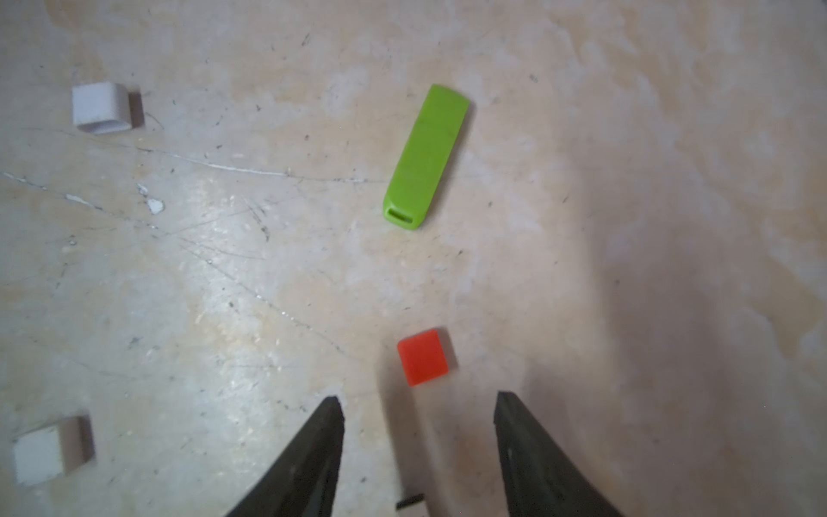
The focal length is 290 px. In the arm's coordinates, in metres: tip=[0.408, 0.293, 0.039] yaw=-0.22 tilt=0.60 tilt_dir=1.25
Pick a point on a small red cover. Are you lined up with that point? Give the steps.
Small red cover: pixel (420, 349)
Spot straight below the gripper: (413, 393)
Gap right in the picture ≈ 0.002 m
Gap up in the picture ≈ 0.018 m
Picture right, in the arm's axes = (cos(yaw), sin(yaw)) = (cos(-0.22), sin(-0.22)) = (0.976, -0.218)
Picture up, in the arm's axes = (-sin(yaw), cos(yaw)) = (0.218, 0.976)
Move = gap right × picture right + gap up × picture up = 0.002 × (0.976, -0.218) + 0.018 × (0.218, 0.976) = (0.006, 0.017) m
Target = tip + move = (0.408, 0.293) + (0.006, 0.017) = (0.414, 0.310) m
Length of the move = √(0.006² + 0.017²) = 0.018 m
Lined up (within 0.02 m)? 0.018 < 0.02, so yes
